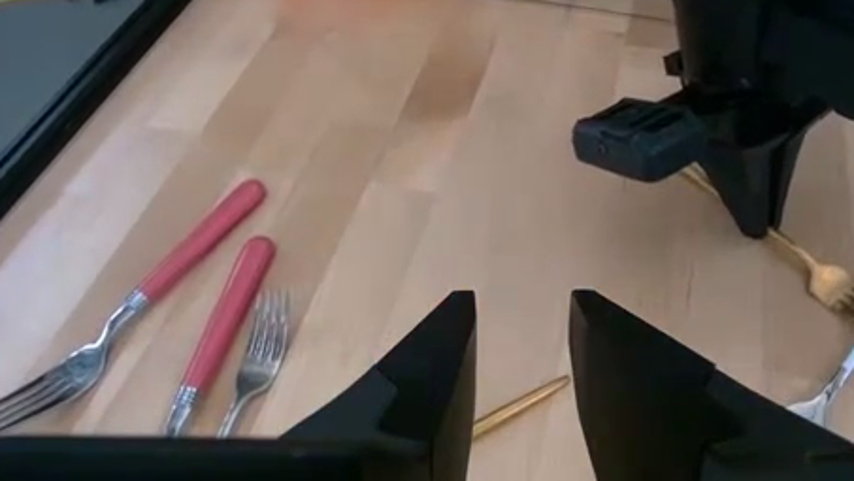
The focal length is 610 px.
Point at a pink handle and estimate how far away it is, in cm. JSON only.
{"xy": [242, 200], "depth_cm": 38.6}
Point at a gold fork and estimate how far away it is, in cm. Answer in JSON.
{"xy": [841, 293], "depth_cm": 30.8}
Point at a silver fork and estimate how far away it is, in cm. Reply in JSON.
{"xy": [266, 336], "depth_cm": 33.1}
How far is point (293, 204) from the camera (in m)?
0.39
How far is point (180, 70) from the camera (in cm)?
48.3
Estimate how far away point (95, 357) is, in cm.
33.4
